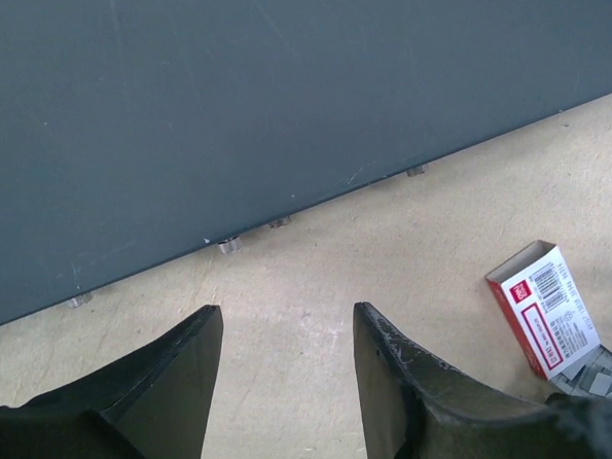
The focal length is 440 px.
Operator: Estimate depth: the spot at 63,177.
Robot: 159 mm
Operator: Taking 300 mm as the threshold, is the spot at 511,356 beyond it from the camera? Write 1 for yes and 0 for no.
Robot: 0
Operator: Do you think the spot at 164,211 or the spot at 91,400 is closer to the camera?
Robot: the spot at 91,400
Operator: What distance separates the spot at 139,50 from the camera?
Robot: 158 mm
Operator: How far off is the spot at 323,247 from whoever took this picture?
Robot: 224 mm
